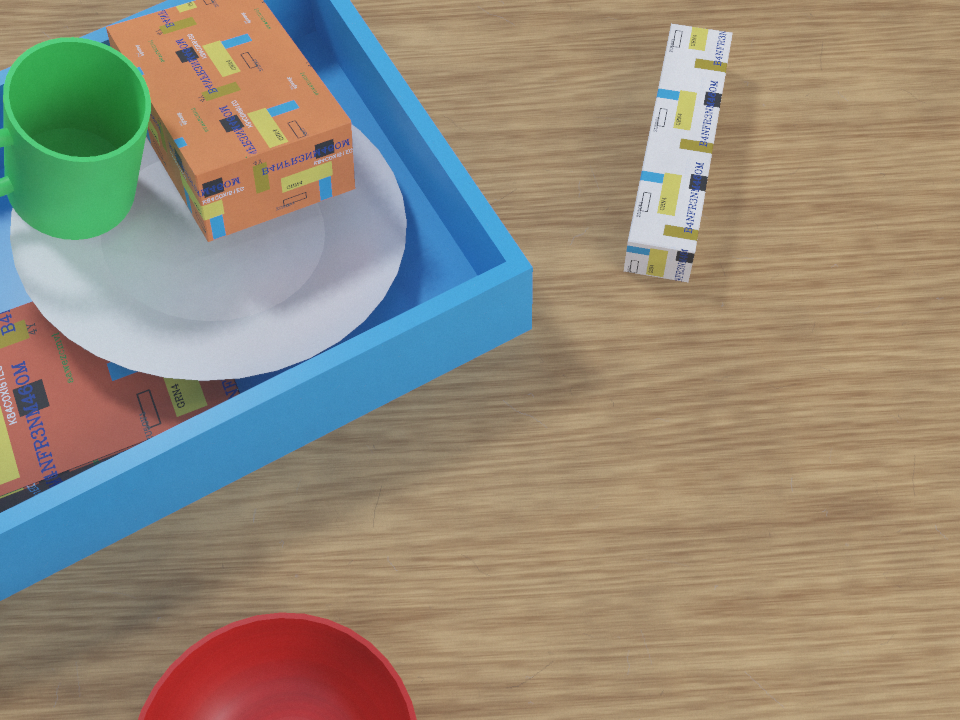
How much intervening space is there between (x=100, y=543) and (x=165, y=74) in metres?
0.286

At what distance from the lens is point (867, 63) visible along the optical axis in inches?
35.44

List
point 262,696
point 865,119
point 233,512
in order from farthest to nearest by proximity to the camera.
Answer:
point 865,119 > point 233,512 > point 262,696

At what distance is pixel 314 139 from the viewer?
2.489ft

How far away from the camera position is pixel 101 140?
819 millimetres

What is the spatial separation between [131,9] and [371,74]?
0.227m

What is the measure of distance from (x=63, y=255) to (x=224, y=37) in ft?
0.558

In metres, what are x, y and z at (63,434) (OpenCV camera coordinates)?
(-0.247, 0.044, 0.757)

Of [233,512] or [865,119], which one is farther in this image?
[865,119]

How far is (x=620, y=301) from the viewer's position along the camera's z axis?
2.684ft

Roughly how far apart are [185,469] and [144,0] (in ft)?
1.324

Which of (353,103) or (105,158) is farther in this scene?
(353,103)

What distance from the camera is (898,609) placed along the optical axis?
722 mm

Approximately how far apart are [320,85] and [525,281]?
0.579ft

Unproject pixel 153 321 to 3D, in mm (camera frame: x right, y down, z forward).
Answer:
(-197, -23, 772)

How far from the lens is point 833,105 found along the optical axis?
34.81 inches

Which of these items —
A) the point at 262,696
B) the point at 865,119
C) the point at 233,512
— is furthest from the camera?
the point at 865,119

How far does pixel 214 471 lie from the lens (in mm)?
746

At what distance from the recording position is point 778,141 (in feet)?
2.860

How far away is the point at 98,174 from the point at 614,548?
0.364m

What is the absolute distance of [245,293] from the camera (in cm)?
79.5

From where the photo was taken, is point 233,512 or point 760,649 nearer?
point 760,649

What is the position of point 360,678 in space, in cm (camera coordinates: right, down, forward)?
(-6.4, 17.1, 68.8)
